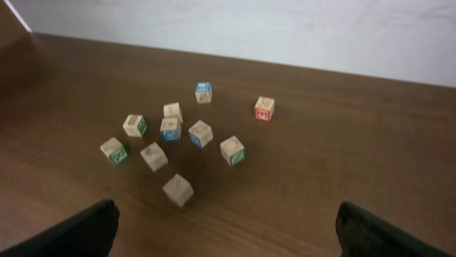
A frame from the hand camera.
### Which way is the pale block at (178, 189), left or right of the gripper jaws? Answer in a sentence.
To bring the tool in line with the pale block at (178, 189), nudge it left.

### Left of the end effector or right of it, where's the red-faced cube at (265, 103)? Answer in a sentence.
The lateral correction needed for the red-faced cube at (265, 103) is to the right.

### How much further along its pointing direction must the tool tip go to reach the level of the pale block at (178, 189)? Use cm. Answer in a sentence.
The along-axis distance from the fingertips to the pale block at (178, 189) works out to 19.5cm.

